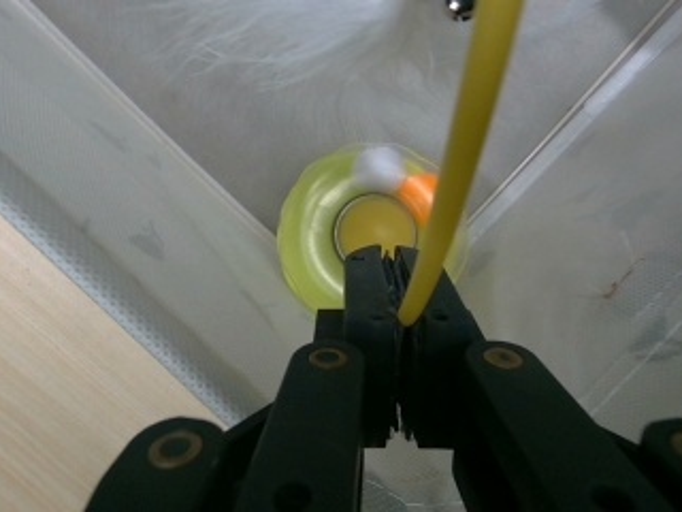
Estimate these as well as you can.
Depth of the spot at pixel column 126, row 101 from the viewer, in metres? 0.266 metres
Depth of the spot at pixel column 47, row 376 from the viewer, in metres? 0.295 metres
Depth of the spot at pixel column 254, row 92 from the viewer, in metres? 0.266 metres
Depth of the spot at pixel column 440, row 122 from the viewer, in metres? 0.268 metres
